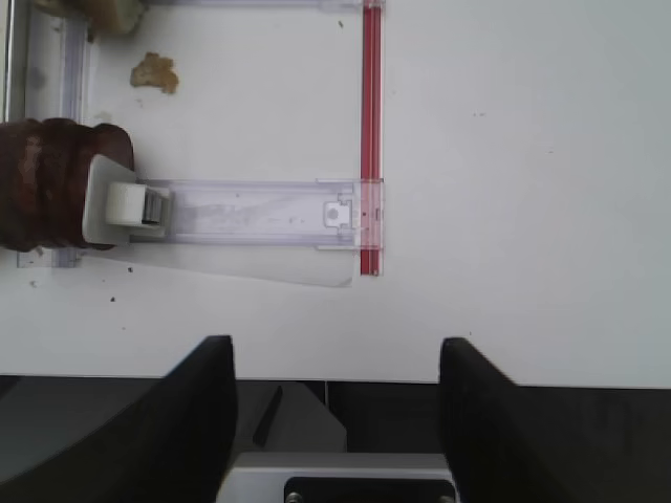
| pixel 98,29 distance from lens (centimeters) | 28.5 |
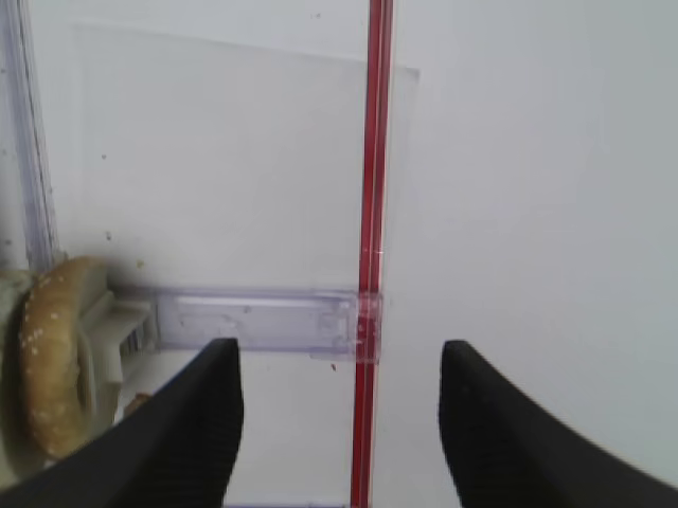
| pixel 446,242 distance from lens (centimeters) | 26.0 |
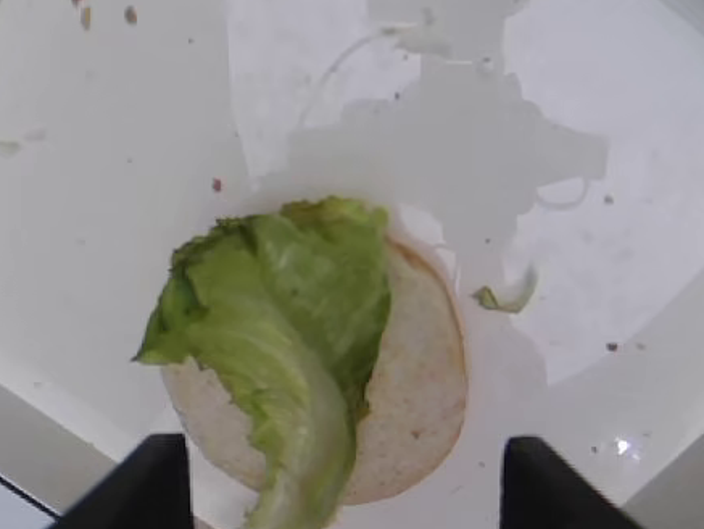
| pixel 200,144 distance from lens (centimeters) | 22.3 |
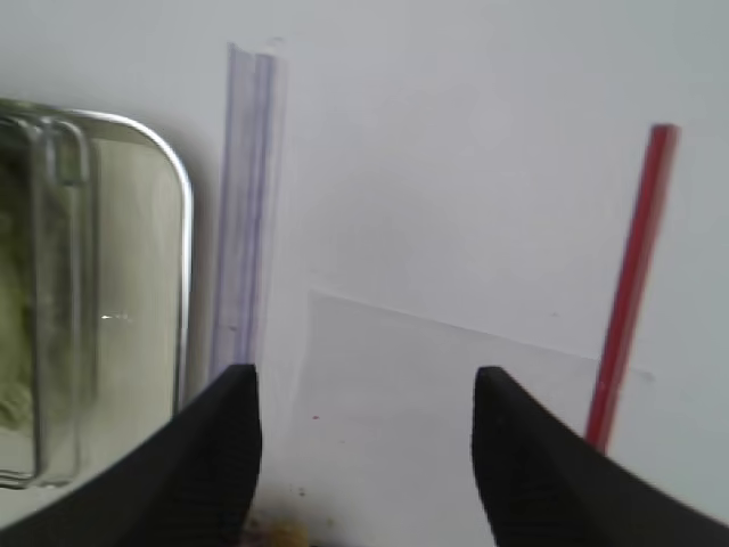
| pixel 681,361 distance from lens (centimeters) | 25.1 |
